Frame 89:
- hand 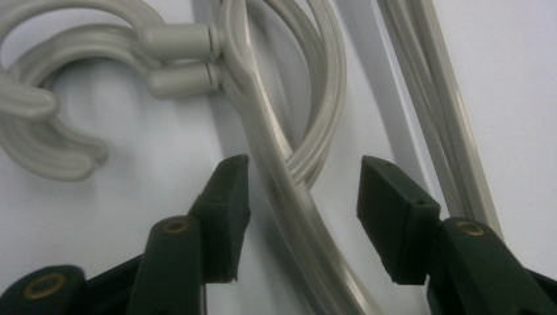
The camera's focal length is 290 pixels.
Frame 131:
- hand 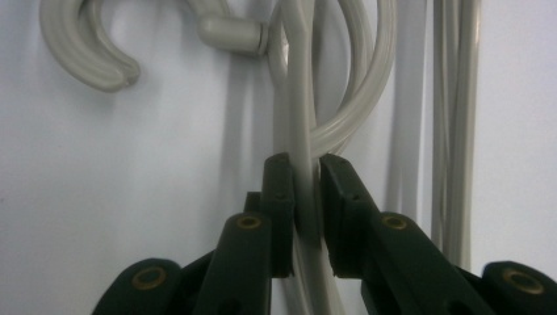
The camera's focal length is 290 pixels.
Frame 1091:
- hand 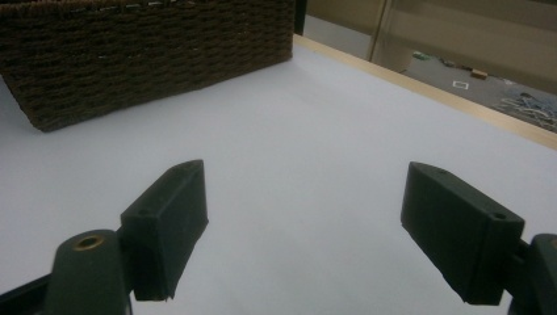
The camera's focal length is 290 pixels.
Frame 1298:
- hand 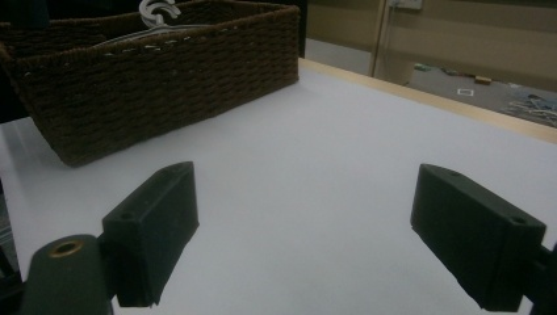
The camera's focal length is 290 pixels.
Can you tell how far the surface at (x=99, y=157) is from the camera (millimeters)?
Around 345 mm

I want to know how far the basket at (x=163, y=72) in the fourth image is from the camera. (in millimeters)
Around 355 mm

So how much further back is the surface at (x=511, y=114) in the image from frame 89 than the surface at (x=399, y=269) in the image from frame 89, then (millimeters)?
Around 116 mm

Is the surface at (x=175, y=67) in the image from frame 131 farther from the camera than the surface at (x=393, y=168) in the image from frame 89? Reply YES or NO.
YES

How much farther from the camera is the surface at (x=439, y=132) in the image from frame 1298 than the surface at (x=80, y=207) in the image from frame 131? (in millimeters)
260 mm

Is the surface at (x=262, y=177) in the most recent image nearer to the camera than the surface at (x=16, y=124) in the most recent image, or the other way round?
The surface at (x=262, y=177) in the most recent image

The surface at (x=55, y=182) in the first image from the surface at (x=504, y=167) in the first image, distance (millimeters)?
Around 244 mm

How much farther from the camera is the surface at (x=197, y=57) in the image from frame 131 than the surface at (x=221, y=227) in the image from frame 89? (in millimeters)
64 mm

